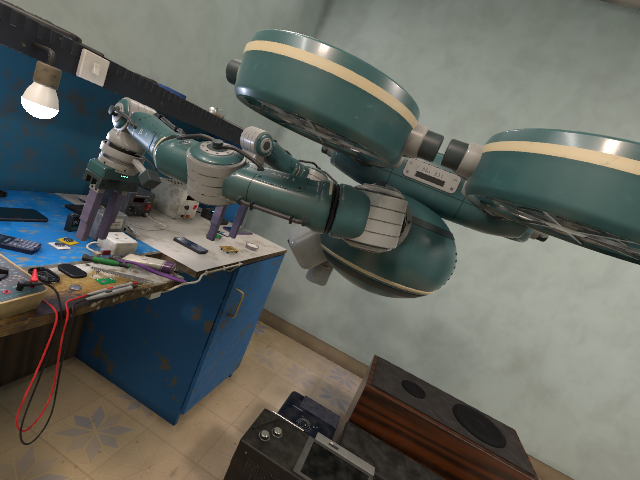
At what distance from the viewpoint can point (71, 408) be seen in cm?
121.5

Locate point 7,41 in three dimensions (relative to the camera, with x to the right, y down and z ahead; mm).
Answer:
(-574, -364, 596)

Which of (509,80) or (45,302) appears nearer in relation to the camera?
(45,302)

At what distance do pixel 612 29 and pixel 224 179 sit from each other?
7.848 feet

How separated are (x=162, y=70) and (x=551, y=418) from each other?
8.957ft

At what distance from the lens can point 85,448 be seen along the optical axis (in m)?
1.102

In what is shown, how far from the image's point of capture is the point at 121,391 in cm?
137.1

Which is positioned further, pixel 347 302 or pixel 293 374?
pixel 347 302

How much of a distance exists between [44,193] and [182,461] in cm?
104.3

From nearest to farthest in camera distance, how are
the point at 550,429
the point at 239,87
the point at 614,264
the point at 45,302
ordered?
1. the point at 239,87
2. the point at 45,302
3. the point at 614,264
4. the point at 550,429

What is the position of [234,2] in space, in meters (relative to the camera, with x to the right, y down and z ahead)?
(-0.378, -1.050, 1.435)

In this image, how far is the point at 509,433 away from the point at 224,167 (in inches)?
69.68

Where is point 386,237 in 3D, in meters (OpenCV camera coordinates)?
(0.091, -0.003, 0.443)

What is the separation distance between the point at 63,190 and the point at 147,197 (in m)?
0.254

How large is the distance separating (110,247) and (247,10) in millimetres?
1322

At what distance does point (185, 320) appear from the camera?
126.8 centimetres

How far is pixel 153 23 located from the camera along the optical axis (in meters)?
1.145

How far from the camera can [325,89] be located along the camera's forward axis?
0.320 metres

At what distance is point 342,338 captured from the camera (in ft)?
7.462

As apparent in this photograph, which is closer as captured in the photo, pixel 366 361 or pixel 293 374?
pixel 293 374

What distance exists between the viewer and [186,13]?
4.085 ft

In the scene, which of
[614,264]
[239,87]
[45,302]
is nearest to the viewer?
[239,87]

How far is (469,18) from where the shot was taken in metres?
1.934
